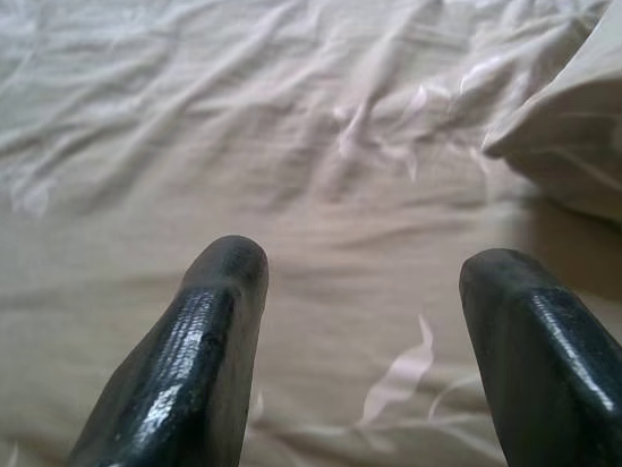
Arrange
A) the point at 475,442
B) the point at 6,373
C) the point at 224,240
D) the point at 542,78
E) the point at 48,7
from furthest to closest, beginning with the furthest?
the point at 48,7, the point at 542,78, the point at 6,373, the point at 475,442, the point at 224,240

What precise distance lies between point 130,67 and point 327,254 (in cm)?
27.0

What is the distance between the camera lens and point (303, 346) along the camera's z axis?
0.897 feet

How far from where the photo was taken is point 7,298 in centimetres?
30.4

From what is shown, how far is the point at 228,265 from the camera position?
0.086 meters

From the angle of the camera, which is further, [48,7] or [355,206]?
[48,7]

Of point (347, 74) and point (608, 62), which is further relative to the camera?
point (347, 74)

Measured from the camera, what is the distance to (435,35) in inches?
16.94

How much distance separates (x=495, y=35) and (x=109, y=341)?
0.416m

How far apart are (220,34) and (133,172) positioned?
0.179 metres

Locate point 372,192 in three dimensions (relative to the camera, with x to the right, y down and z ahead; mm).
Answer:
(44, -30, 332)

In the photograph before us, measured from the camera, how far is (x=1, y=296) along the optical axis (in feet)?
1.002

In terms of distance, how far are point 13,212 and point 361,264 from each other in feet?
0.844

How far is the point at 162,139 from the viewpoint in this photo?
1.220 ft

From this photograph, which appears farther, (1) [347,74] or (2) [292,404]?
(1) [347,74]

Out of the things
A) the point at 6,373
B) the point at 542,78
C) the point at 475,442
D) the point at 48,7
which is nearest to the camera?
the point at 475,442

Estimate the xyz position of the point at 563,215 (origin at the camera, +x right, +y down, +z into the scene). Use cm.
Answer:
(17.5, -1.2, 30.7)

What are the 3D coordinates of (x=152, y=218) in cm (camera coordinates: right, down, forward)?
(-11.3, -1.1, 33.2)

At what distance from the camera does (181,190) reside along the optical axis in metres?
0.343

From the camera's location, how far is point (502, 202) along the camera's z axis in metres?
0.321

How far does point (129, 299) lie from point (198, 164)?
0.378 feet

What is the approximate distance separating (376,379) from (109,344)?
0.163 meters

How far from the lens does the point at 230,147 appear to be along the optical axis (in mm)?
363
